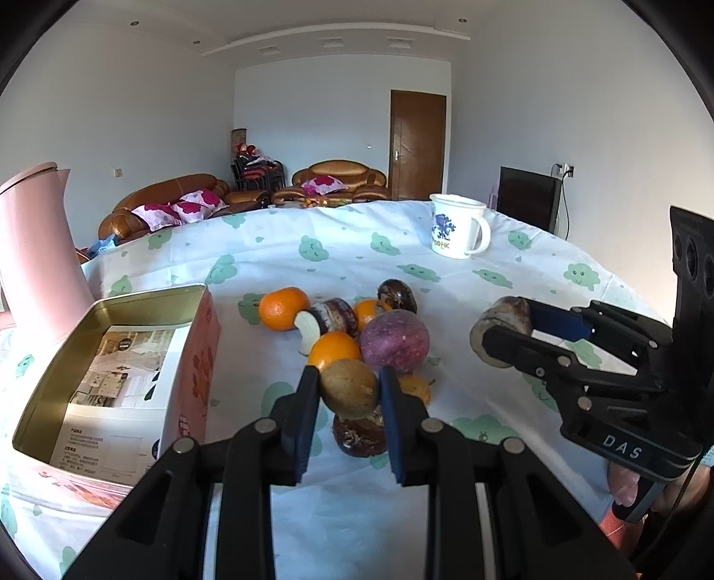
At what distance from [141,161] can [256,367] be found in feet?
10.68

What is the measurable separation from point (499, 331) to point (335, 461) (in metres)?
0.12

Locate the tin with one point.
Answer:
[63,357]

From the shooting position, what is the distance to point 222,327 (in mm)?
255

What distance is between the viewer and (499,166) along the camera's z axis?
2.19 metres

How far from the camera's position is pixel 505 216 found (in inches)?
20.25

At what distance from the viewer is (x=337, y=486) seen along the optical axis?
127mm

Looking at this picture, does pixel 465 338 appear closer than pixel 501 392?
No

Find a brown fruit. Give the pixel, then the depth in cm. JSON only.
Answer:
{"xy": [349, 389], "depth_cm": 10.5}

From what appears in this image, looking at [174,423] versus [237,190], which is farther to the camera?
[237,190]

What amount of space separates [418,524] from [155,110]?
374.6cm

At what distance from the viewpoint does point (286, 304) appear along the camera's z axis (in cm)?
23.2

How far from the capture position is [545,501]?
0.141 ft

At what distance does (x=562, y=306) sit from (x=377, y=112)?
435.1 centimetres

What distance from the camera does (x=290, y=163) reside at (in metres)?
3.93

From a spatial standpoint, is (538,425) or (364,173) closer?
(538,425)

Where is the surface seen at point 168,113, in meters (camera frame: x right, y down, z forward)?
(-2.203, -2.331, 2.143)

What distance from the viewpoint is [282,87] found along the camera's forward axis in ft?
10.74

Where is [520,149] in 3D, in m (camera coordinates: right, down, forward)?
(1.460, -1.325, 1.701)
